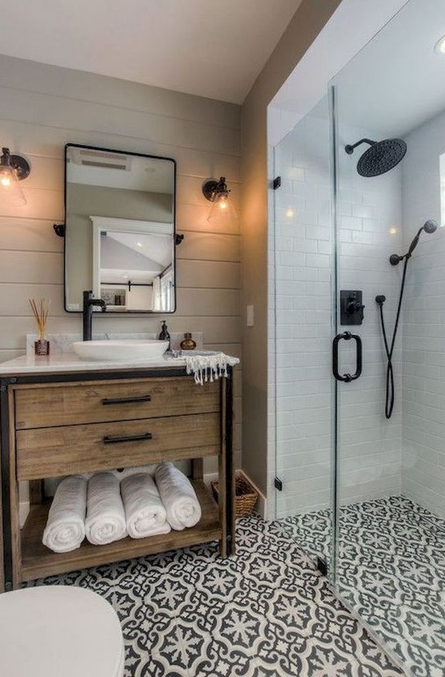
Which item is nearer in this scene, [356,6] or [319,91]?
[356,6]

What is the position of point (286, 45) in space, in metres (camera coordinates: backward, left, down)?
(-1.61, -0.32, -1.43)

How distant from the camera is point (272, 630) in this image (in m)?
1.20

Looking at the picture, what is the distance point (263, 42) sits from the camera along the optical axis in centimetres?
170

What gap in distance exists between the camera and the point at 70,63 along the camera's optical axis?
1.81 meters

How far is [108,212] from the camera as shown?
189 cm

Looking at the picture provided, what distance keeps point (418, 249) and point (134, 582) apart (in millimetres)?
2212

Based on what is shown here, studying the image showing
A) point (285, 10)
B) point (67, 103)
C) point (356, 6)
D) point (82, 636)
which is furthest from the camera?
point (67, 103)

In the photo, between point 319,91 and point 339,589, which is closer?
point 339,589

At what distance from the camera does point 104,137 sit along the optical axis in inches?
74.5

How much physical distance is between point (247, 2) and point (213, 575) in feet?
8.44

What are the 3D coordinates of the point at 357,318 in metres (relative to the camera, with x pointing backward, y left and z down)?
(-1.90, -0.78, -0.12)

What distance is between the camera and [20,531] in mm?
1412

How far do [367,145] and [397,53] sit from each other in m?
0.38

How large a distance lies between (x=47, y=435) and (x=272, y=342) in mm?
1176

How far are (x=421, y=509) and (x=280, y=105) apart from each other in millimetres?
2410

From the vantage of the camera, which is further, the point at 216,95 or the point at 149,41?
the point at 216,95

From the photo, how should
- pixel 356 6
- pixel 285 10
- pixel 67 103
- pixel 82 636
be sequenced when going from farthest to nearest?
pixel 67 103 → pixel 285 10 → pixel 356 6 → pixel 82 636

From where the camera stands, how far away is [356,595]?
1.34 metres

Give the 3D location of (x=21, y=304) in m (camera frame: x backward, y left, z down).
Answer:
(-1.78, 1.09, -0.19)

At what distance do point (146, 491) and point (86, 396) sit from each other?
1.97 feet

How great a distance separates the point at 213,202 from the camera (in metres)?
2.07

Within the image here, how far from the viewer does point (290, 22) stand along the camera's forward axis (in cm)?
157
